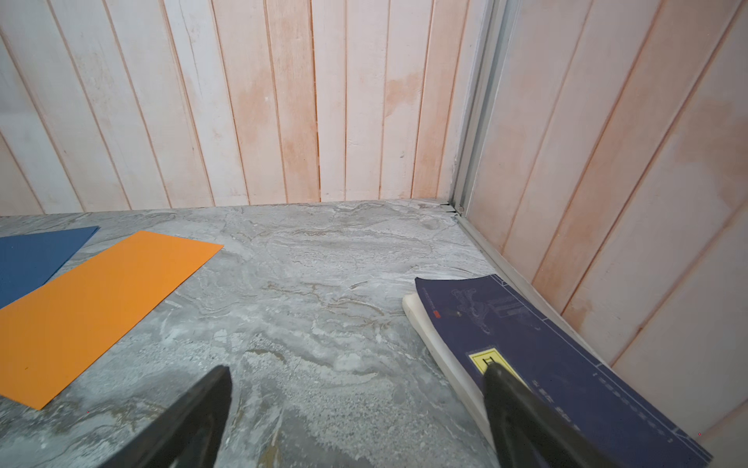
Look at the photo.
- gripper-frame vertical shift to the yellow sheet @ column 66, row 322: down: 11 centimetres
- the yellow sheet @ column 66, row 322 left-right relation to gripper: left
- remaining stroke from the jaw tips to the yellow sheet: 13 centimetres
